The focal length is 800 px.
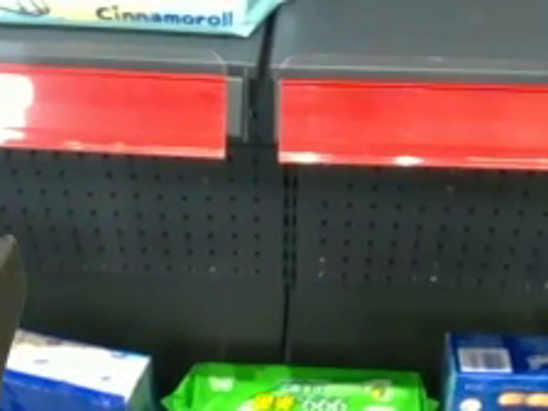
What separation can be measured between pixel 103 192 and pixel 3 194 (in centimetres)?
9.7

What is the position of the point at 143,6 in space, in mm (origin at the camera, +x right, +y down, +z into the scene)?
(-64, -97, 407)

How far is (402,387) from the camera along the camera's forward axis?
620 millimetres

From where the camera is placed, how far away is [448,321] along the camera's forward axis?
796 mm

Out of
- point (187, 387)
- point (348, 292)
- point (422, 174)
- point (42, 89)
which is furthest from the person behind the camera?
point (348, 292)

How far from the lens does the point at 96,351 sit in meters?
0.589

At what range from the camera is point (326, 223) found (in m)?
0.751

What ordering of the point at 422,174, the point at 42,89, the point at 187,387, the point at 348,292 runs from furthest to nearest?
1. the point at 348,292
2. the point at 422,174
3. the point at 187,387
4. the point at 42,89

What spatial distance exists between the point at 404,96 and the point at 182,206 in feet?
1.298

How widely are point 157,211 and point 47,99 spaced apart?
365 millimetres

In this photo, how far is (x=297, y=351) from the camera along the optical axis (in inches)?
31.37

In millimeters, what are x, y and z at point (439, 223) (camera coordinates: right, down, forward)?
(153, 19, 744)

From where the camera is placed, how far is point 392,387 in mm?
619

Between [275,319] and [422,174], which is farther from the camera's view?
[275,319]

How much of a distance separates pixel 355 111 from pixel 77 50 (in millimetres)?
137

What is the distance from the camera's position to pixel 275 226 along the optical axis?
2.473 feet

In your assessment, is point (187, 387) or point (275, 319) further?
point (275, 319)

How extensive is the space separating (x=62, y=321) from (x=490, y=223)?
44.4cm

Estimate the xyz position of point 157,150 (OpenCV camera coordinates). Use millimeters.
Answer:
(-57, -26, 396)

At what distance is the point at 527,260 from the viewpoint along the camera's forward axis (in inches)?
29.85

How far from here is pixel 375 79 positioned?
1.269ft

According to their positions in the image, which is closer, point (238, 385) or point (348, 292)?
point (238, 385)

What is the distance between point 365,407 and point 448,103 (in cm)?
29.7
